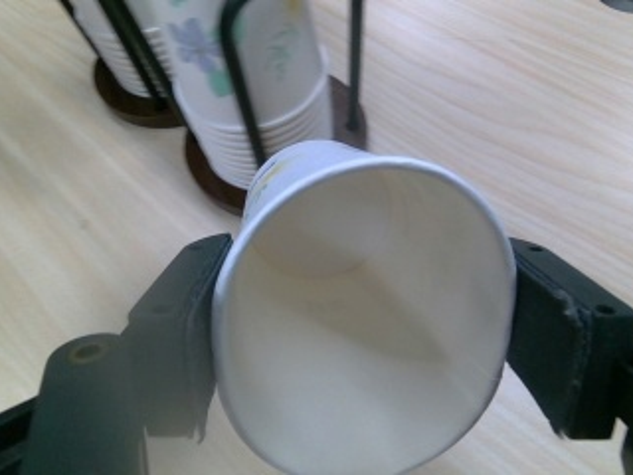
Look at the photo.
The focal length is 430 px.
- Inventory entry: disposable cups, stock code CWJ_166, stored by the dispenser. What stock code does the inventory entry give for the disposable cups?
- The stock code for the disposable cups is CWJ_166.
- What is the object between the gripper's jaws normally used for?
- Holding drinks.
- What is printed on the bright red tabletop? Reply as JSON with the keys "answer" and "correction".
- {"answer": null, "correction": "The tabletop is not bright red; it is a pale, light wood colour."}
- Depth of pixel x=497, y=121 from the viewer? Reply in plain English.
- Estimated at 9.9 inches.
- Taking pixel x=173, y=270 as the reference, how far behind it is pixel x=50, y=230 in depth? Reply in plain English.
- Around 6.5 inches, I think.
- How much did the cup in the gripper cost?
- Can't tell from the photo.
- Next: pixel x=64, y=66 or the paper cup at pixel x=362, y=317, which is closer to the camera? Reply in plain English.
- Pretty sure it's the paper cup at pixel x=362, y=317.
